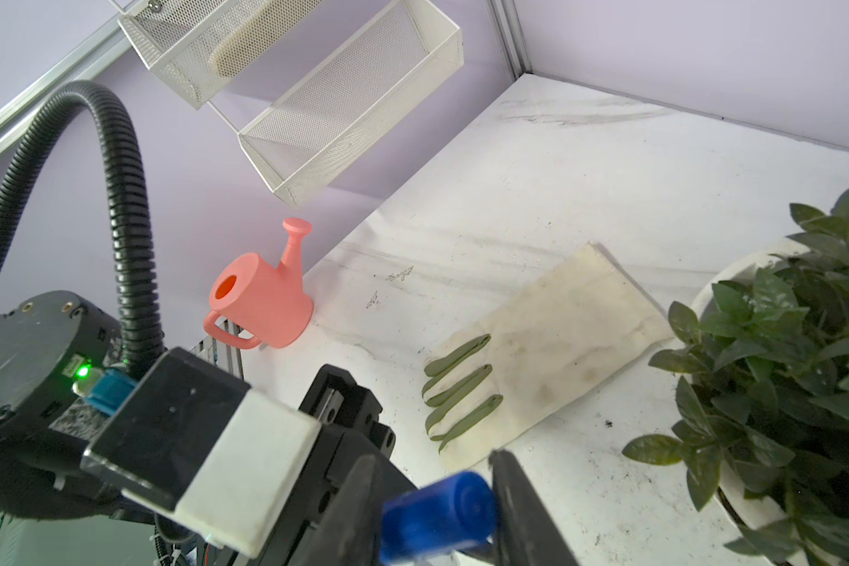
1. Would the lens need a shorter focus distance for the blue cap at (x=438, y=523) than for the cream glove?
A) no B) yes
B)
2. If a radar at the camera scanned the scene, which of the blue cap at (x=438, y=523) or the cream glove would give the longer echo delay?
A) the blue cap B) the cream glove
B)
